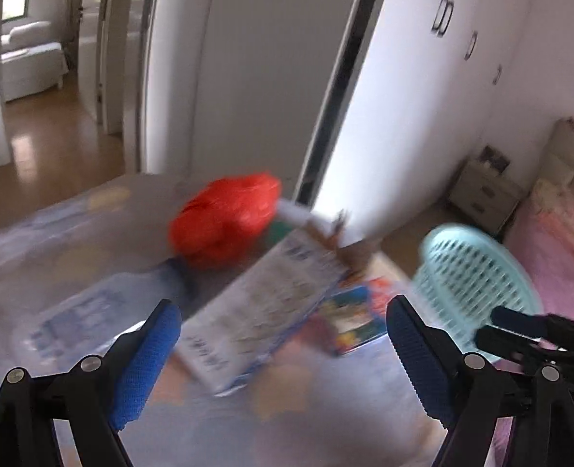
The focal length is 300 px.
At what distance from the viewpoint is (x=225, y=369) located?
171mm

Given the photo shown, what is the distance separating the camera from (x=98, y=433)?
0.04 metres

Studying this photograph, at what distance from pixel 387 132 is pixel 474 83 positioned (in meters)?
0.80

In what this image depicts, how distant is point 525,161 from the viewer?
5.385 ft

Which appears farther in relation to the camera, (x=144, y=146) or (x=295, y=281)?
(x=144, y=146)

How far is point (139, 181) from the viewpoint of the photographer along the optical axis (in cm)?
31.4

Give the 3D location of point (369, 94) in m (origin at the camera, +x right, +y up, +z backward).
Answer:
(0.174, 0.290, -0.558)

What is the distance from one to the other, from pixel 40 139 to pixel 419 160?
248.1 centimetres

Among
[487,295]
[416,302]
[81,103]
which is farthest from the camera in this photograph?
[81,103]

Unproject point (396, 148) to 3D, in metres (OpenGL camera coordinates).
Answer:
(0.343, 0.264, -0.862)

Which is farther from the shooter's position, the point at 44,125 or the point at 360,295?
the point at 44,125

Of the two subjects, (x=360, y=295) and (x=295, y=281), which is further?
(x=360, y=295)

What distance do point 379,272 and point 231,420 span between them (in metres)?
0.22

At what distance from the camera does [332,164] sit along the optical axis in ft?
2.08

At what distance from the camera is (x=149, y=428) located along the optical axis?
0.16 metres

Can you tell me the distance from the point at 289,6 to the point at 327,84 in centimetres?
21.3

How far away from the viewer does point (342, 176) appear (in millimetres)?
712

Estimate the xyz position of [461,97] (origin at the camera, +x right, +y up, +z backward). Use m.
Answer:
(0.757, 0.577, -1.031)

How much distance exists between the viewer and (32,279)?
0.19 metres

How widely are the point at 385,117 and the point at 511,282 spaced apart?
0.49 m

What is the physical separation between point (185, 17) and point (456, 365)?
3.226 feet

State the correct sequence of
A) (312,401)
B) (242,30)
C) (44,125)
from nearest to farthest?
(312,401) → (242,30) → (44,125)

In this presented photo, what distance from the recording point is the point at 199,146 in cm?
96.0
